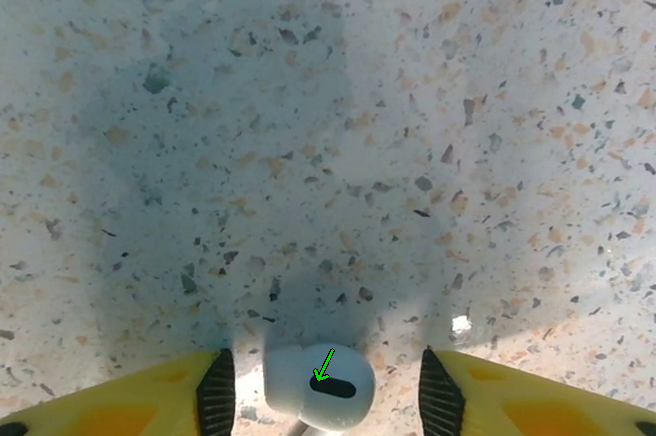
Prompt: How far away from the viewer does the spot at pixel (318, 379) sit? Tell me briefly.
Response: Around 8.6 centimetres.

